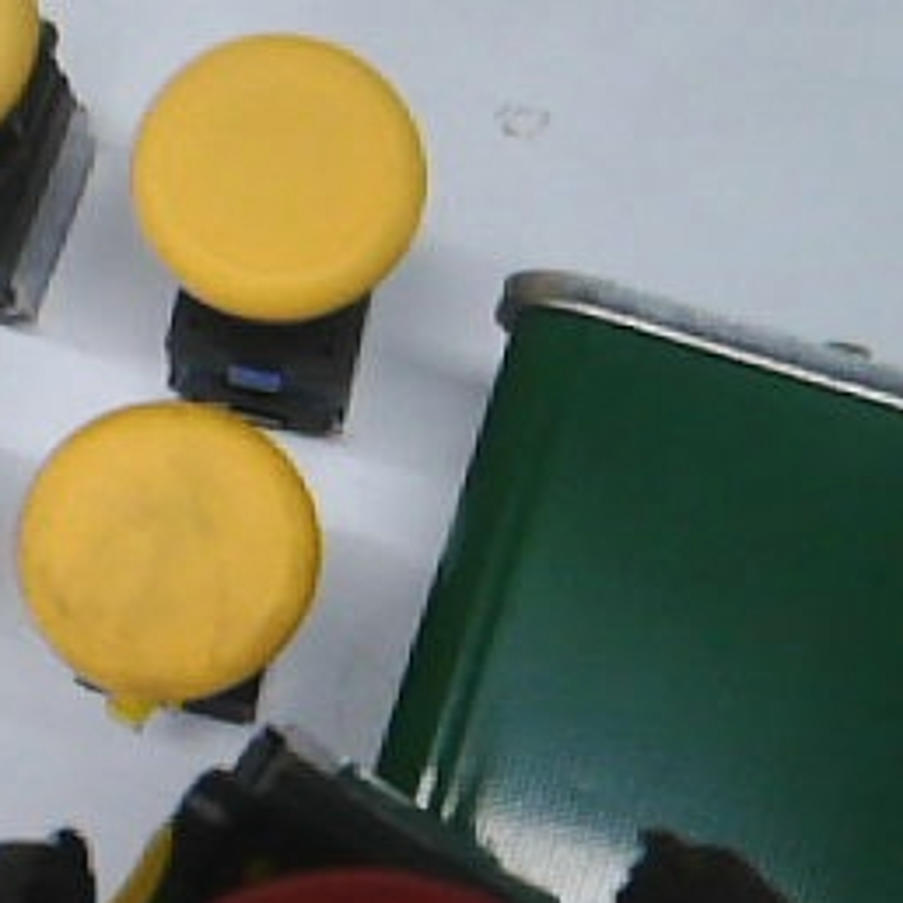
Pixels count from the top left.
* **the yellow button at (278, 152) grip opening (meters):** 0.04
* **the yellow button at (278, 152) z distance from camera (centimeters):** 22
